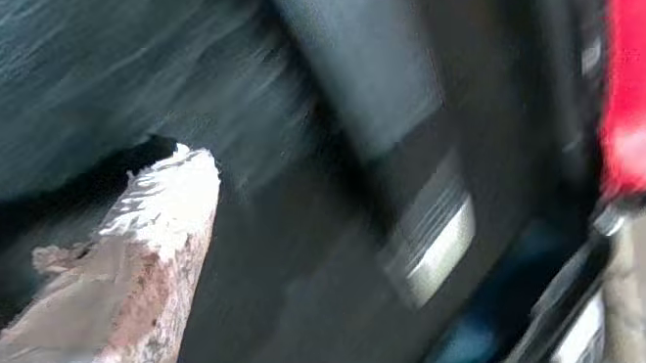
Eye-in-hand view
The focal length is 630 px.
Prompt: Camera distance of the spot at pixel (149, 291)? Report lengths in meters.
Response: Approximately 0.091 meters.

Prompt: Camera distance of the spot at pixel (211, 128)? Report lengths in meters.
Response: Approximately 0.156 meters.

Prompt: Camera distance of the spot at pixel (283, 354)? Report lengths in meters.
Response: Approximately 0.196 meters.

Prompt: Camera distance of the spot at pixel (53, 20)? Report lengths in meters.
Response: Approximately 0.127 meters.

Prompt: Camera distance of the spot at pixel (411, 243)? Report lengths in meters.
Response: Approximately 0.217 meters.

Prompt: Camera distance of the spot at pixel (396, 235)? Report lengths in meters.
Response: Approximately 0.211 meters.

